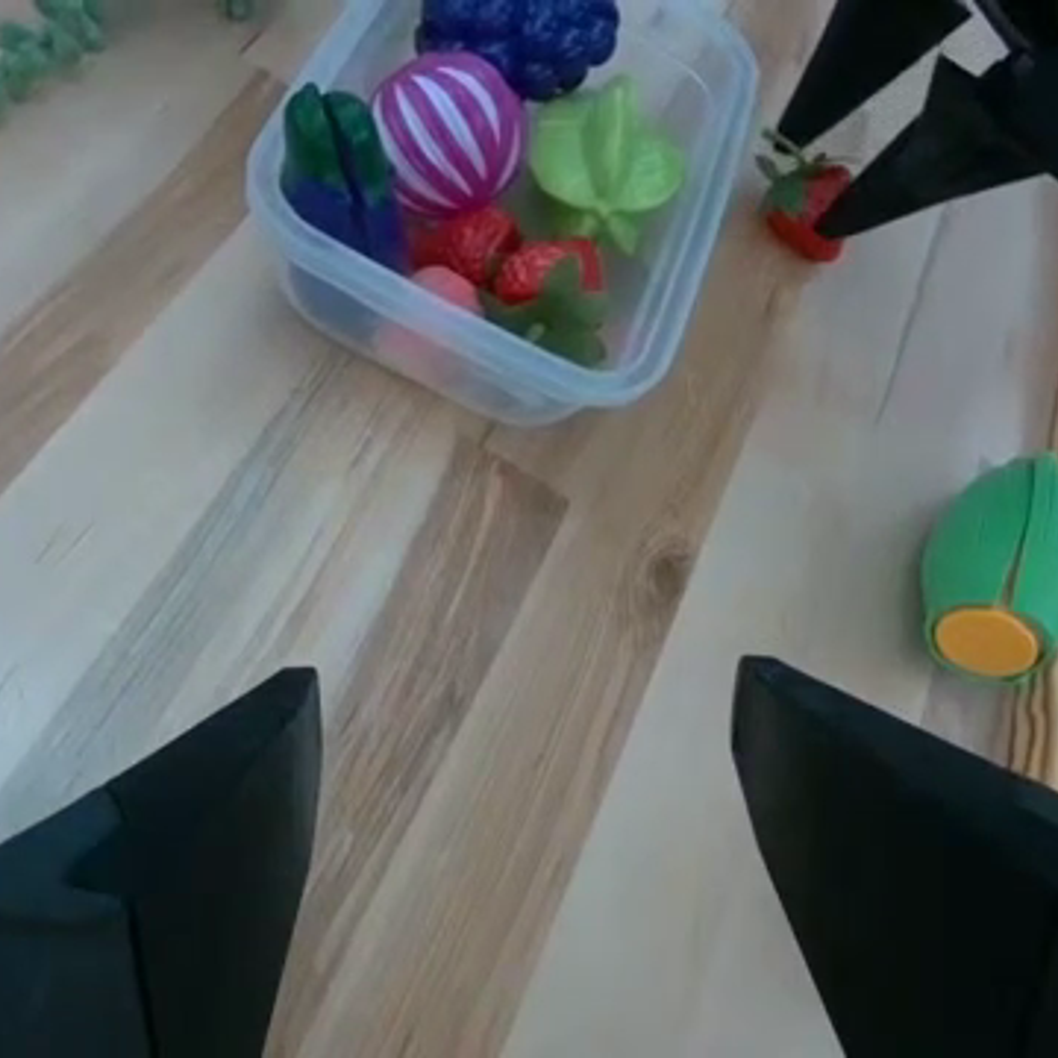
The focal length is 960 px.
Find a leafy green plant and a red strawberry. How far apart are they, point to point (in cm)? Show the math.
Leafy green plant: at (606, 163), depth ~ 28.8 cm
Red strawberry: at (527, 265), depth ~ 26.5 cm
Gap in the image plane ~ 4.6 cm
Depth gap = 28.8 - 26.5 = 2.3 cm
Distance = sqrt(gap in the image plane**2 + depth gap**2) = sqrt(4.6**2 + 2.3**2) = 5.1 cm
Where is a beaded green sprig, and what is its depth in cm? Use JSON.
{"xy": [45, 48], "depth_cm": 29.0}
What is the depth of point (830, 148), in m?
0.40
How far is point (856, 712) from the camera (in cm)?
8.9
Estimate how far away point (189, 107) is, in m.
0.31
